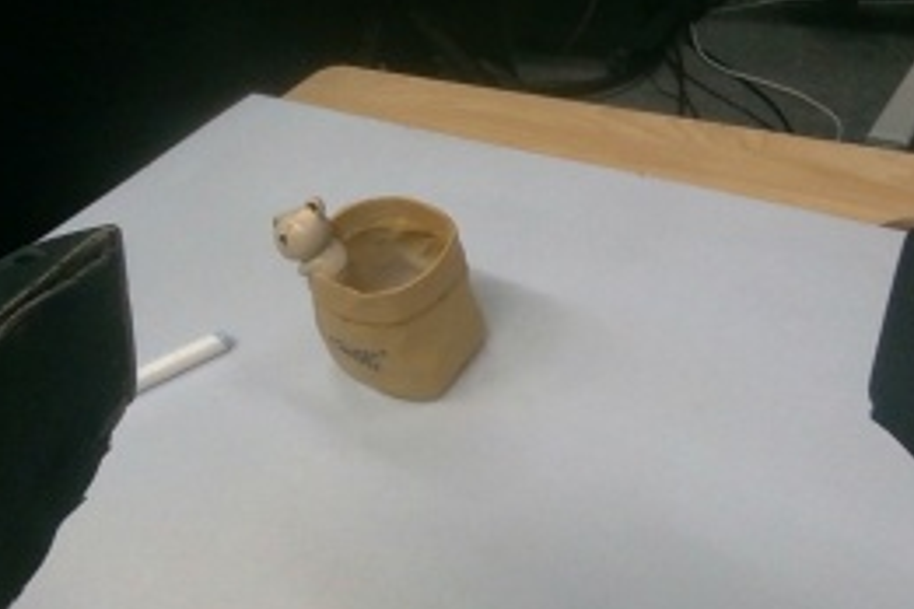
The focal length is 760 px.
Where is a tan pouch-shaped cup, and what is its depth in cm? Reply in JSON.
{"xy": [400, 320], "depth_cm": 34.3}
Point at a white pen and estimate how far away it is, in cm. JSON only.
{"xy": [215, 344], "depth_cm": 43.5}
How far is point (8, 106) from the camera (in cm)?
97.6
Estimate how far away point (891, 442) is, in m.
0.302
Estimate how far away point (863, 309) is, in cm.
35.7
